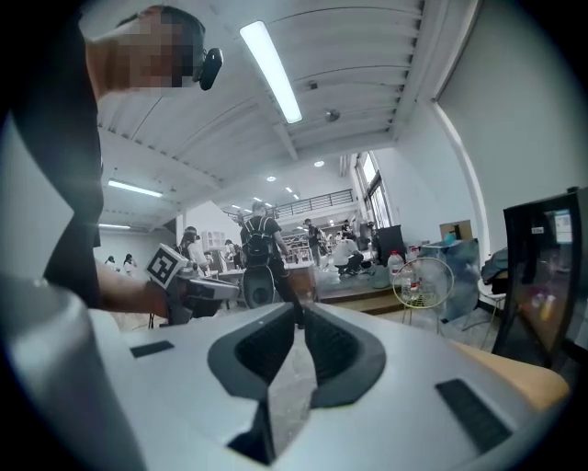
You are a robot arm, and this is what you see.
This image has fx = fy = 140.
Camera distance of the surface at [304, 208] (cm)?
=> 618cm
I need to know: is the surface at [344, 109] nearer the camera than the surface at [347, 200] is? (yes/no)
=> yes
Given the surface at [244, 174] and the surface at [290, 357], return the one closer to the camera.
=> the surface at [290, 357]
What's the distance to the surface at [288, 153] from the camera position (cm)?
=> 255cm
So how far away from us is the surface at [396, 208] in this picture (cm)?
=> 293cm
